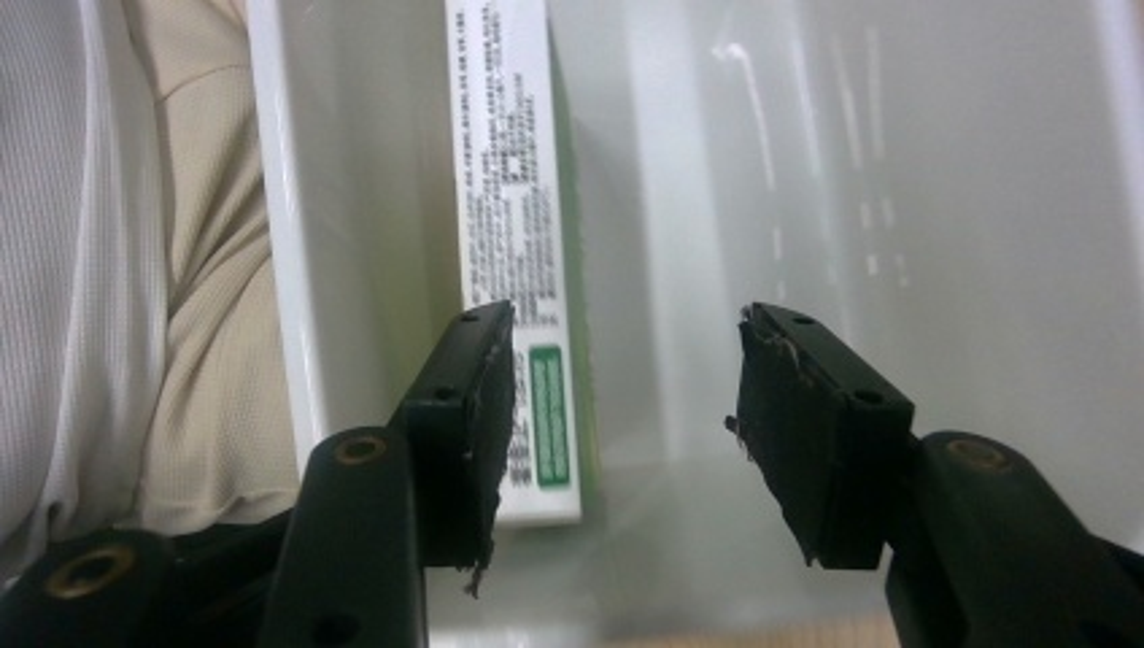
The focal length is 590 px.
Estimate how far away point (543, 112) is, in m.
0.152
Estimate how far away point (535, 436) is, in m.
0.151
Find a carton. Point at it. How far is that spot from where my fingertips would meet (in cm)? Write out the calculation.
Where the fingertips would meet: at (617, 357), depth ≈ 11.2 cm
Carton: at (505, 163), depth ≈ 15.3 cm
Ahead = object depth - fingertip depth = 15.3 - 11.2 = 4.1 cm
Right of the fingertips ≈ -2.6 cm
Down from the fingertips ≈ -4.8 cm
Straight-line distance = √(ahead² + right² + down²) = √(4.1² + (-2.6)² + (-4.8)²) = 6.8 cm
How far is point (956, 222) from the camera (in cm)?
24.4
